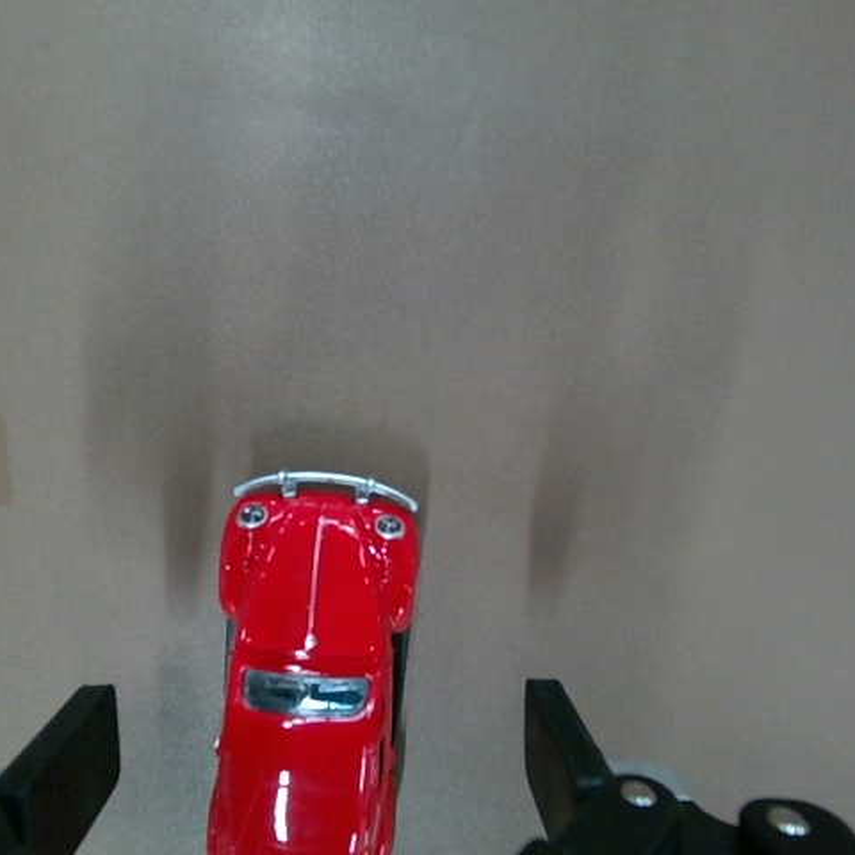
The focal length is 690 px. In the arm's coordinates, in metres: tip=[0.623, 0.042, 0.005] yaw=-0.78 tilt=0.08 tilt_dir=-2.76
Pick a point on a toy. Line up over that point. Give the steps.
Toy: pixel (312, 679)
Where the gripper would land: (325, 696)
Offset right in the picture ~ 0.000 m
Offset up in the picture ~ 0.016 m
Picture right, in the arm's axes = (cos(yaw), sin(yaw)) = (cos(-0.78), sin(-0.78)) = (0.711, -0.703)
Picture up, in the arm's axes = (-sin(yaw), cos(yaw)) = (0.703, 0.711)
Move = offset right * picture right + offset up * picture up = 0.000 * (0.711, -0.703) + 0.016 * (0.703, 0.711) = (0.011, 0.011) m
New position = tip + move = (0.623, 0.042) + (0.011, 0.011) = (0.634, 0.053) m
Length of the move = sqrt(0.011**2 + 0.011**2) = 0.016 m
Lined up already (within 0.02 m)? 0.016 < 0.02, so yes
